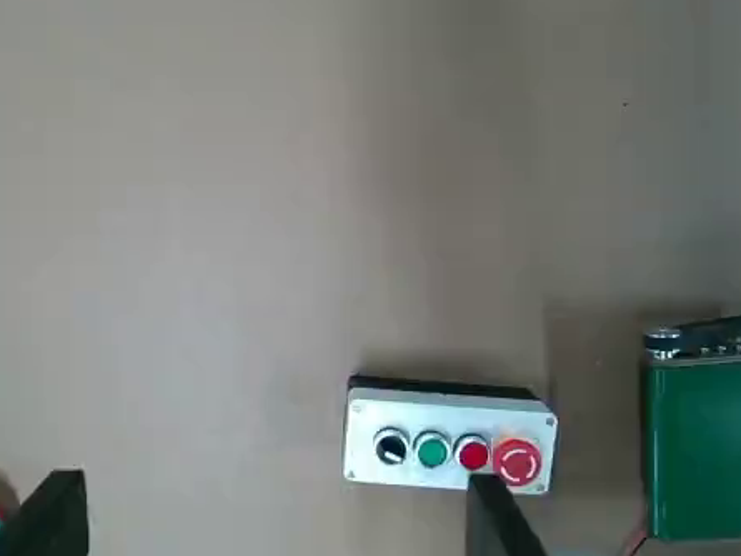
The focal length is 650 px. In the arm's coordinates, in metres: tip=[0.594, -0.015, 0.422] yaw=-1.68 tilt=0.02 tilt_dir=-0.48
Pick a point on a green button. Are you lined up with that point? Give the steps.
Green button: at (433, 451)
Going straight down, the gripper lands at: (311, 278)
Offset right in the image ≈ 0.098 m
Offset up in the image ≈ -0.132 m
Image right, in the arm's axes = (cos(yaw), sin(yaw)) = (cos(-1.68), sin(-1.68)) = (-0.109, -0.994)
Image up, in the arm's axes = (-sin(yaw), cos(yaw)) = (0.994, -0.109)
Move = offset right × image right + offset up × image up = 0.098 × (-0.109, -0.994) + (-0.132) × (0.994, -0.109) = (-0.142, -0.083) m
New position = tip + move = (0.594, -0.015) + (-0.142, -0.083) = (0.452, -0.098) m
Length of the move = √((-0.142)² + (-0.083)²) = 0.164 m
Lined up (within 0.02 m)? 0.164 ≥ 0.02, so no
